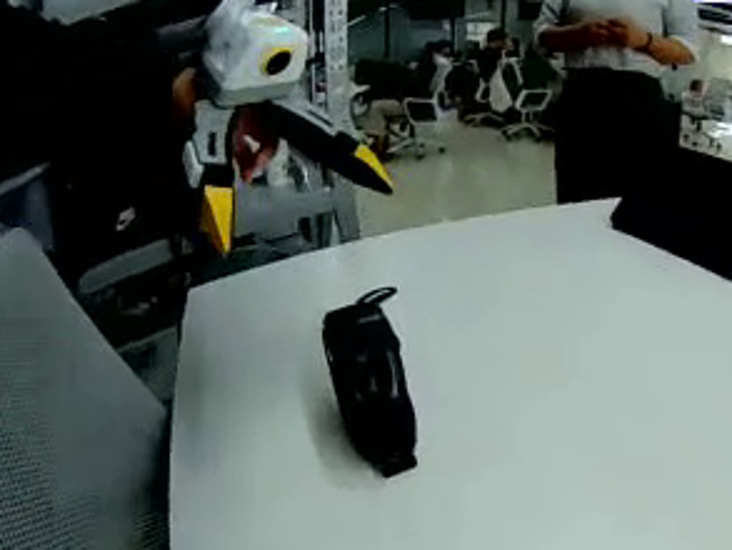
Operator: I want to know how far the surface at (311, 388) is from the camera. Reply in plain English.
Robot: Maybe 429 mm.
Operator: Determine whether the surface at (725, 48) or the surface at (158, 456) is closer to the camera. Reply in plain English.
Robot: Pretty sure it's the surface at (158, 456).
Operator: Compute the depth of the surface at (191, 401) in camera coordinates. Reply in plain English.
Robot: Somewhere near 444 mm.
